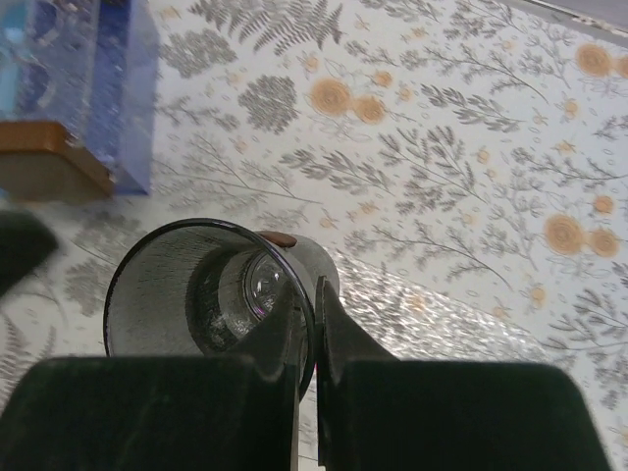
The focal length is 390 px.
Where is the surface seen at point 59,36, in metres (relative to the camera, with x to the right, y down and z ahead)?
(-0.153, -0.122, 0.229)

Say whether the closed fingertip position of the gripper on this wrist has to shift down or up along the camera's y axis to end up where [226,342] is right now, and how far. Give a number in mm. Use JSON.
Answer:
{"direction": "down", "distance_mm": 31}

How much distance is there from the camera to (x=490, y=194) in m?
0.371

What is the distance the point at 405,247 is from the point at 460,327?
85 mm

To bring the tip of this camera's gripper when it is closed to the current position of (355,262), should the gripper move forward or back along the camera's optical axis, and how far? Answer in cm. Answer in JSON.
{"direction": "forward", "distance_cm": 19.9}

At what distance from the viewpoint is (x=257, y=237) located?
0.446ft

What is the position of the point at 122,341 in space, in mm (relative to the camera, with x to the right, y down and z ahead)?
(-73, 39, 146)

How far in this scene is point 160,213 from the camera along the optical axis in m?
0.344

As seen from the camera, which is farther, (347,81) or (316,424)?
(347,81)

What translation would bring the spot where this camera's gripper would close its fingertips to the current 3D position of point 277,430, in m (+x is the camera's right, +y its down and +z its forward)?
(-0.004, 0.009, -0.093)

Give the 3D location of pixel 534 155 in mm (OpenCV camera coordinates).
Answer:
(220, -84, 383)

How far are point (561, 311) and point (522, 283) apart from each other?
0.145ft

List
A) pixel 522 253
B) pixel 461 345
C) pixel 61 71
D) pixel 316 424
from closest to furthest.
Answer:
pixel 61 71, pixel 316 424, pixel 461 345, pixel 522 253

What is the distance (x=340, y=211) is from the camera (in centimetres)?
35.7

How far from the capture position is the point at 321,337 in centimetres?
9.5

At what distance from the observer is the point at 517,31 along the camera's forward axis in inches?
16.22

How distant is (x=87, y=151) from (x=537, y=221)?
14.96 inches

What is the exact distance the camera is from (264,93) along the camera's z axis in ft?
1.232

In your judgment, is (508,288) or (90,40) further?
(508,288)

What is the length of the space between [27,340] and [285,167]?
262 millimetres

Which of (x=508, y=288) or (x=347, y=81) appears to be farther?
(x=347, y=81)

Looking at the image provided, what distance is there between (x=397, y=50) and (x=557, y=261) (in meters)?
0.262

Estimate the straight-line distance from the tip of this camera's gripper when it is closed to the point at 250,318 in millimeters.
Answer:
62

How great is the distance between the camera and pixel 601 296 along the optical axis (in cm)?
35.8

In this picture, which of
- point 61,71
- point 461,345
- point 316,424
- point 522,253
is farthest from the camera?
point 522,253

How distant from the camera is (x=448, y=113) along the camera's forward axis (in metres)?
0.386

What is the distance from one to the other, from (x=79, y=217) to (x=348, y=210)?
9.46 inches
